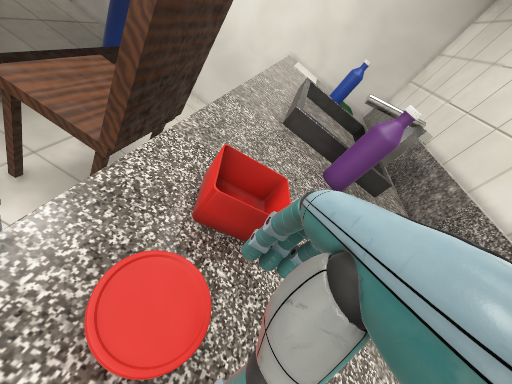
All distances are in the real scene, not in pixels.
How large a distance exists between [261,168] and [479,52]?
6.221 feet

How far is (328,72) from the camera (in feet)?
6.958

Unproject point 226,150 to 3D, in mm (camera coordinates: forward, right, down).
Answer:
(406, -52, -72)

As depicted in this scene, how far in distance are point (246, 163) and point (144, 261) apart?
0.249 metres

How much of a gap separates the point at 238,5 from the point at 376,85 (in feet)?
4.585

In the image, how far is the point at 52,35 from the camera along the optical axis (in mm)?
1835

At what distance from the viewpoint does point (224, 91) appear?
2434 millimetres

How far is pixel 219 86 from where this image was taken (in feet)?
7.932

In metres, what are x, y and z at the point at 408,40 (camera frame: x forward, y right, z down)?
(1.870, 1.226, -1.218)

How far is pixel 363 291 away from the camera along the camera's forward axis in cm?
7.1

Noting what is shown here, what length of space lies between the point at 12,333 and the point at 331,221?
0.874ft

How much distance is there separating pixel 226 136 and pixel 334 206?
1.645 feet

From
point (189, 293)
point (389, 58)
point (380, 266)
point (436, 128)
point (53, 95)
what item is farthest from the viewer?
point (389, 58)

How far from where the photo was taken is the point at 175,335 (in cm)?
20.1

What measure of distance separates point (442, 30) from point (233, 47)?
5.579 ft

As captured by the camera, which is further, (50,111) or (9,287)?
(50,111)

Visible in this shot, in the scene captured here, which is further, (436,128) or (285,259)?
(436,128)

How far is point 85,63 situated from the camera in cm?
102.4

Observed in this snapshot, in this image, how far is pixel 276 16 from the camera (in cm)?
198.5

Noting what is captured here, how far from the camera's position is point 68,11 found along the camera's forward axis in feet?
7.131

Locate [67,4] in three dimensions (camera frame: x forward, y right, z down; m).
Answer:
(2.239, -1.815, -1.806)

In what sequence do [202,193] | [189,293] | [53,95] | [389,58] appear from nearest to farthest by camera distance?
[189,293]
[202,193]
[53,95]
[389,58]

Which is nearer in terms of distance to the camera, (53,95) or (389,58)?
(53,95)
